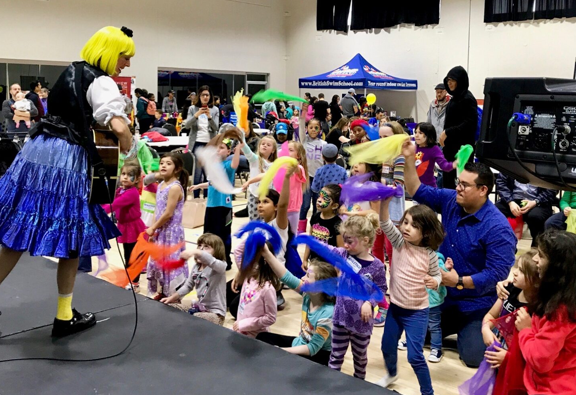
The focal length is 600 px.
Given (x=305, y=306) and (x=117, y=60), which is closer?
(x=117, y=60)

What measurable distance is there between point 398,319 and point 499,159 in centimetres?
152

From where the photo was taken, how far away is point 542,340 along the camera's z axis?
215cm

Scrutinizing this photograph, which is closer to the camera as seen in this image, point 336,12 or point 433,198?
point 433,198

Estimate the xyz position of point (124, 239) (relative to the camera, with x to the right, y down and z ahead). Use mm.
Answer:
(-1180, 301, 4341)

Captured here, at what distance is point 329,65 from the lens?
17661mm

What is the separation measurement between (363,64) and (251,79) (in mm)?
4769

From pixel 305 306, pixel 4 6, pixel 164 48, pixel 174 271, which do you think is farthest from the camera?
pixel 164 48

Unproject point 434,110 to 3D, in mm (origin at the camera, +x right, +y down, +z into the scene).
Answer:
(2024, -1206, 8333)

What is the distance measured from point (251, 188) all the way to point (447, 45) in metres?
12.0

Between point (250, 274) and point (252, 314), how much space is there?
0.21 meters

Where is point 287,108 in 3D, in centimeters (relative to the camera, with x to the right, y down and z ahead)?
(-2, -180, 1218)

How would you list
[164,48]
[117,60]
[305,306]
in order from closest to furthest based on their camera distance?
[117,60]
[305,306]
[164,48]

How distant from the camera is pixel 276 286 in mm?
3273

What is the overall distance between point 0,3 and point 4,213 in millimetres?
12779

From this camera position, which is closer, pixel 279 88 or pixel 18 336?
pixel 18 336

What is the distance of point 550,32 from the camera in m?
13.1

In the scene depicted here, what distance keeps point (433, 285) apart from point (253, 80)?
16.3 meters

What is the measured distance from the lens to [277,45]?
18.6 meters

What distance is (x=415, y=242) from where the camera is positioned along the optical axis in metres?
2.94

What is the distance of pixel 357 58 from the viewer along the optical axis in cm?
1495

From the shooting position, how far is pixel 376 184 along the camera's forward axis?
3.15 meters

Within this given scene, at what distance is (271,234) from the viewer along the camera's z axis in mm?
3011
